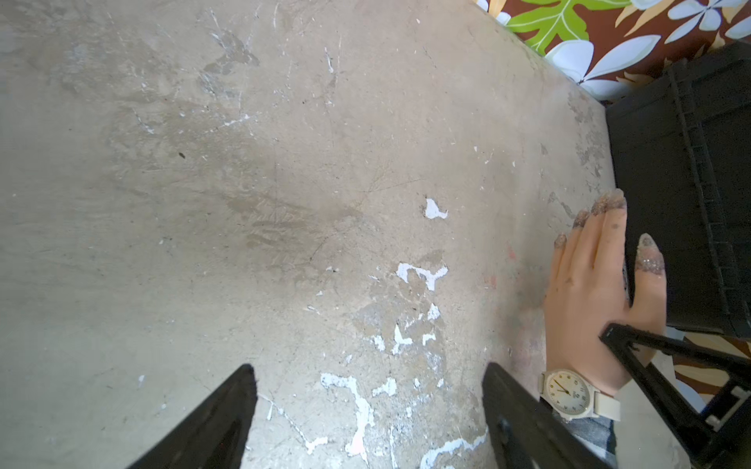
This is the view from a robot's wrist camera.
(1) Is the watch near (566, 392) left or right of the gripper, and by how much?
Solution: Relative to the jaws, the side-to-side position of the watch near (566, 392) is 6.0 inches right.
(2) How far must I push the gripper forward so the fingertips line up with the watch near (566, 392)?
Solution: Counting only the direction the gripper points, the watch near (566, 392) is ahead of the jaw tips by 2.7 inches.
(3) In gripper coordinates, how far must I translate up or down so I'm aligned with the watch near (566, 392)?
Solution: The up/down offset of the watch near (566, 392) from the tool axis, in the tool frame, is 4.4 inches down.
